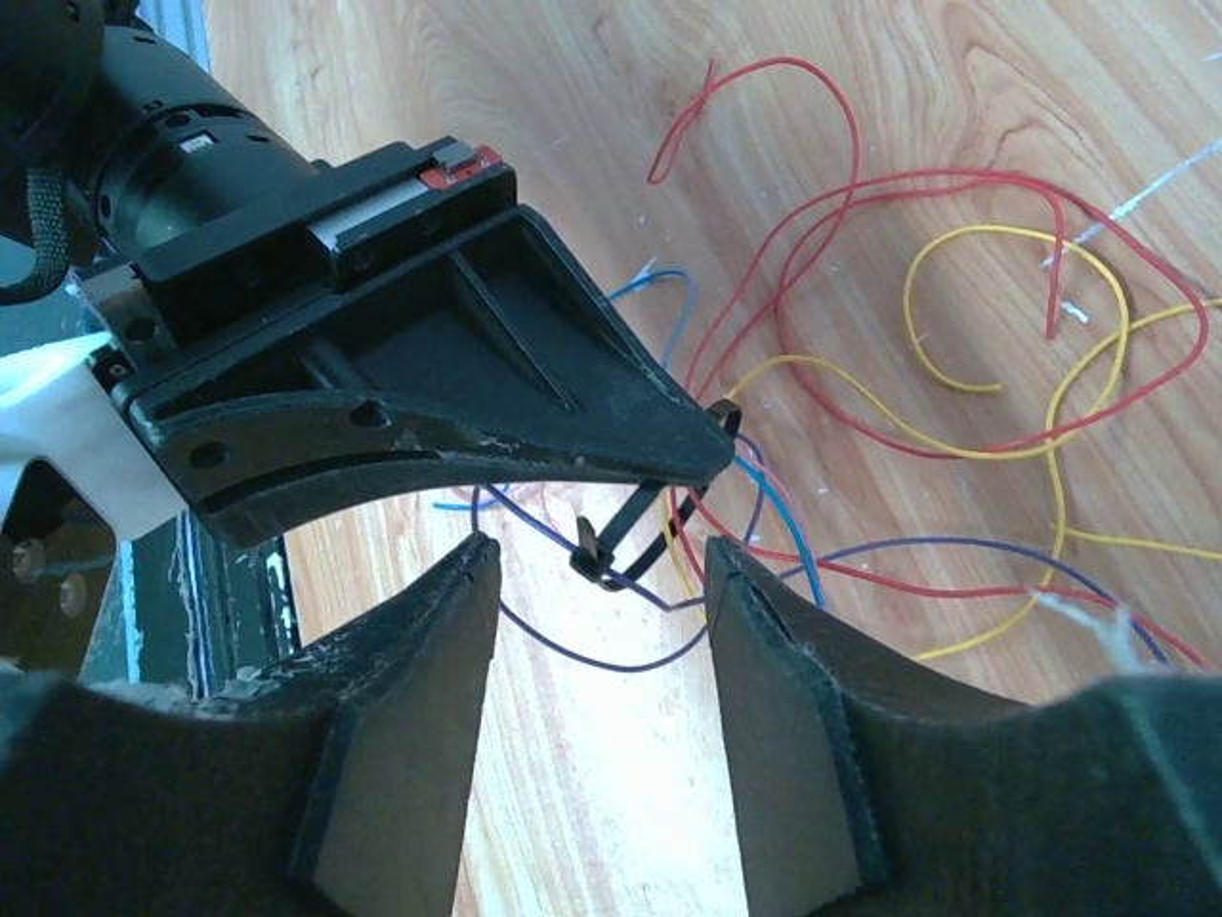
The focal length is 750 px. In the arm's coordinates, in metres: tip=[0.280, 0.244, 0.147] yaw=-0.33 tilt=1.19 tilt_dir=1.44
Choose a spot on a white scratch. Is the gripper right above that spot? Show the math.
White scratch: at (1177, 170)
Going straight down, the gripper lands at: (604, 559)
Offset right in the picture ≈ 0.144 m
Offset up in the picture ≈ 0.128 m
Picture right, in the arm's axes = (cos(yaw), sin(yaw)) = (cos(-0.33), sin(-0.33)) = (0.946, -0.324)
Picture up, in the arm's axes = (-sin(yaw), cos(yaw)) = (0.324, 0.946)
Move = offset right * picture right + offset up * picture up = 0.144 * (0.946, -0.324) + 0.128 * (0.324, 0.946) = (0.178, 0.074) m
Goal = tip + move = (0.280, 0.244) + (0.178, 0.074) = (0.458, 0.318) m
Length of the move = sqrt(0.178^2 + 0.074^2) = 0.193 m
Lined up (within 0.02 m)? 0.193 >= 0.02, so no
